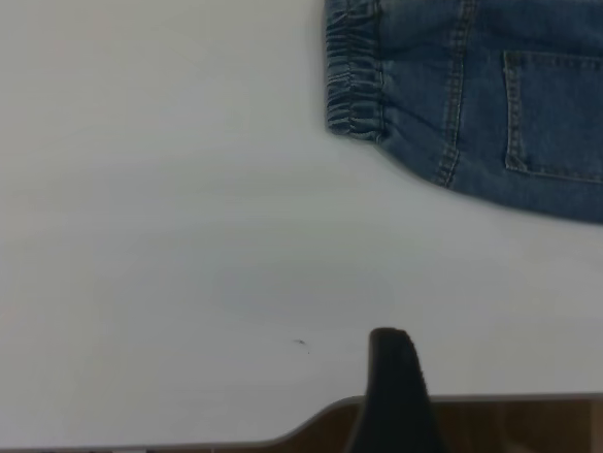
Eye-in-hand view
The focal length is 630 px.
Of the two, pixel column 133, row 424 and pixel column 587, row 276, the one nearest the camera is pixel column 133, row 424.
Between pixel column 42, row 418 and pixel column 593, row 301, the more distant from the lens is pixel column 593, row 301.
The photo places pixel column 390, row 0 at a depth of 487 mm.
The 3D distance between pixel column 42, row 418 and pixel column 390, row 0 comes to 375 mm.
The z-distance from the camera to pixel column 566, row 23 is 494 mm.
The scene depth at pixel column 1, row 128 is 455 mm.
